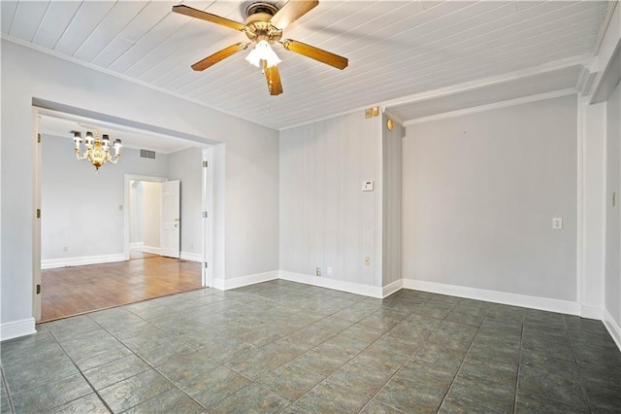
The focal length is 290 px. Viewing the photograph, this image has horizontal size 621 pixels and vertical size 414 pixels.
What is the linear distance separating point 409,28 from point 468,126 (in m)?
2.20

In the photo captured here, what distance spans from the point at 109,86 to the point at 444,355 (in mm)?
4295

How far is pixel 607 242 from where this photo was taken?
10.0ft

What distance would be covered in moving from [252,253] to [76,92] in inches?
121

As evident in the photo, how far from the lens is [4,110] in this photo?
8.66 ft

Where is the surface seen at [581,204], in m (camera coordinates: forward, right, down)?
(3.33, 3.08, -0.03)

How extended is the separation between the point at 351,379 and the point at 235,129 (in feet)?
12.7

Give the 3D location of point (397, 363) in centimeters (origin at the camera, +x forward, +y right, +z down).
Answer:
(227, 67, 121)

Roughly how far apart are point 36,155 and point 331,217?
11.7ft

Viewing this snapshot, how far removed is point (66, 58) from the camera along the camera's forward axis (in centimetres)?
295

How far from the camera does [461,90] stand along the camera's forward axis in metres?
3.45

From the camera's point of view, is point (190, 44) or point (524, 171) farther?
point (524, 171)

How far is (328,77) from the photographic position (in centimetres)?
331

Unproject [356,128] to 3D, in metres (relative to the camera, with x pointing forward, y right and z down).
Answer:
(4.34, 0.68, -1.15)

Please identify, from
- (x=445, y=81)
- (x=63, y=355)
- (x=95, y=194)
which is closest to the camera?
(x=63, y=355)

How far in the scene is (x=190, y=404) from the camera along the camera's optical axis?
176 centimetres

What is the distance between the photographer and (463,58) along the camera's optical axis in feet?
9.43

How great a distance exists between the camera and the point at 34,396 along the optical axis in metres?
1.83

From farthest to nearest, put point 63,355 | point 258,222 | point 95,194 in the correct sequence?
1. point 95,194
2. point 258,222
3. point 63,355

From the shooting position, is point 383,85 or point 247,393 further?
point 383,85

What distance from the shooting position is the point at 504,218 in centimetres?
382

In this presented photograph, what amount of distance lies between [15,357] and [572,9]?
5016 mm

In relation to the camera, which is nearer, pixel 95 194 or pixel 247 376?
pixel 247 376
